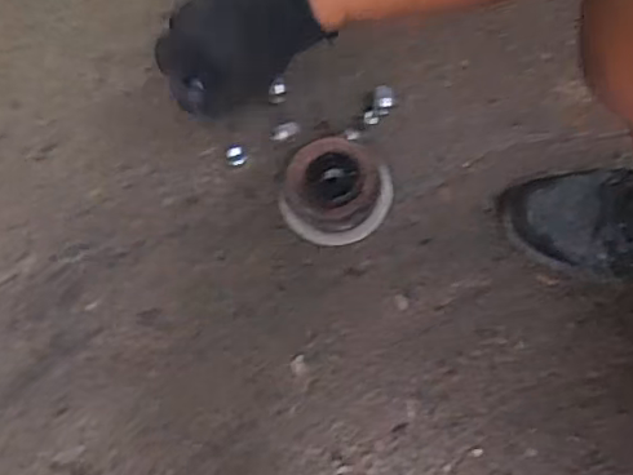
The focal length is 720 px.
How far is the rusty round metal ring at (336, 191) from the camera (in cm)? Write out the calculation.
Endpoints: (278, 191), (393, 191)
Real size ≈ 10.7 cm
Size in pixels = 393 - 278 = 115 px
Distance = focal length * real size / size in pixels = 720 * 10.7 / 115 = 67.0 cm
